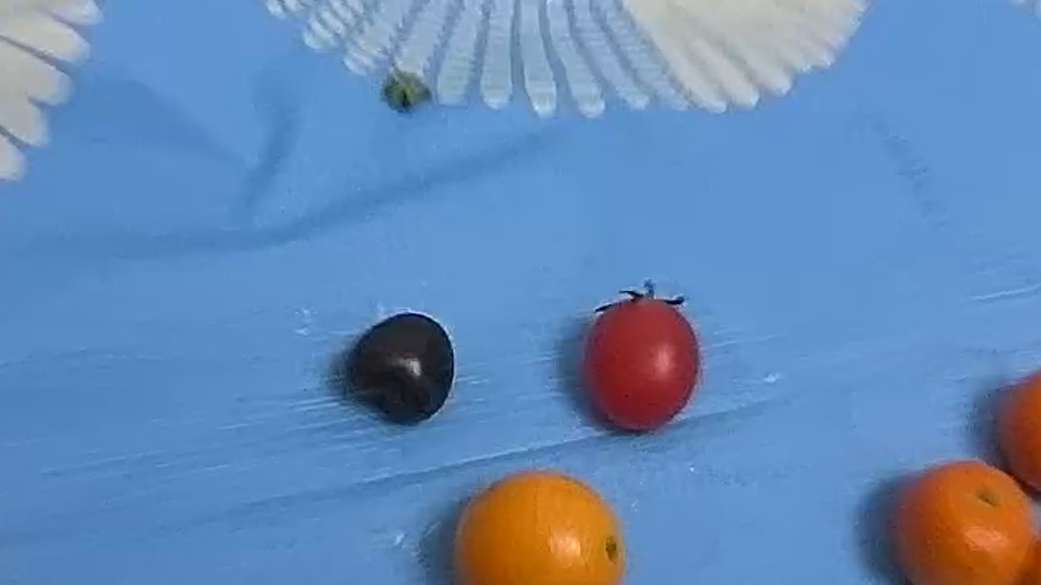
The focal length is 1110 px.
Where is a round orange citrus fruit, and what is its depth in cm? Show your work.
Location: (540, 558)
Edge pixels: (454, 551), (622, 551)
Size in pixels = 622 - 454 = 168 px
Actual size ~ 3.7 cm
Depth = focal length * actual size / size in pixels = 1110 * 3.7 / 168 = 24.4 cm
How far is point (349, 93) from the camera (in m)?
0.336
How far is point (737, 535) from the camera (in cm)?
27.4
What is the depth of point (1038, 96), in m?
0.377
